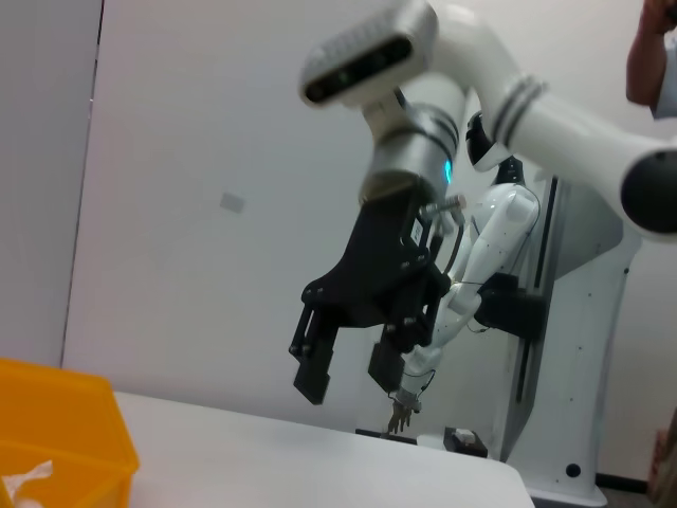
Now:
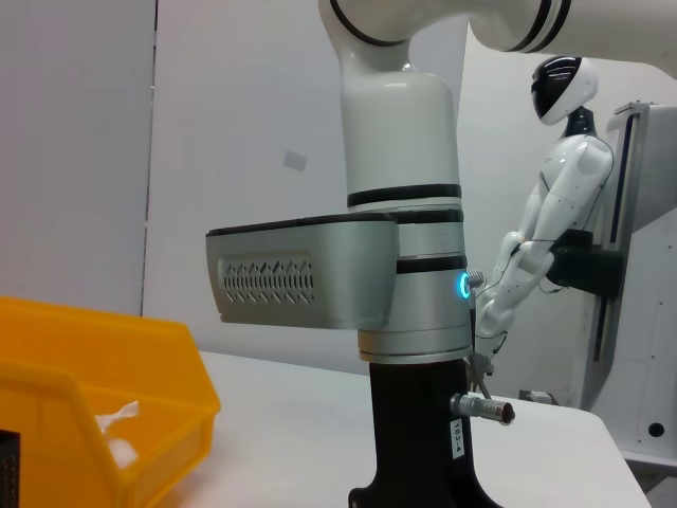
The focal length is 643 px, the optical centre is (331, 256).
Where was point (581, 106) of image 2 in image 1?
[511, 156]
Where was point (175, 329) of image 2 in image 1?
[96, 384]
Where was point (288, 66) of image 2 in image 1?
[229, 110]
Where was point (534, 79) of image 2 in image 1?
[469, 128]
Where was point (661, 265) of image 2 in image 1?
[581, 311]
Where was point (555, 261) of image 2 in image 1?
[482, 303]
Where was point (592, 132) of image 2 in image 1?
[521, 182]
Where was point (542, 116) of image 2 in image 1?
[474, 163]
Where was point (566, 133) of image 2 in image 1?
[497, 181]
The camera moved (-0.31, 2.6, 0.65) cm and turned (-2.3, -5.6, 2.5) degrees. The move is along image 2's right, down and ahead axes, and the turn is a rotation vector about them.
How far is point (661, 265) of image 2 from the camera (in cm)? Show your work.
Same point in image 1: (581, 311)
Lens distortion: small
Corrected for the turn = (581, 311) rotated by (2.3, 5.6, -2.5) degrees = (657, 274)
Shift in y = 274 − 265 = 9 px, too small to triangulate
Estimated depth ≈ 188.8 cm
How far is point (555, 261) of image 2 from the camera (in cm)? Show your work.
Same point in image 1: (482, 303)
Lens distortion: small
Corrected for the turn = (482, 303) rotated by (2.3, 5.6, -2.5) degrees = (551, 270)
Shift in y = 270 − 261 = 9 px, too small to triangulate
Estimated depth ≈ 193.9 cm
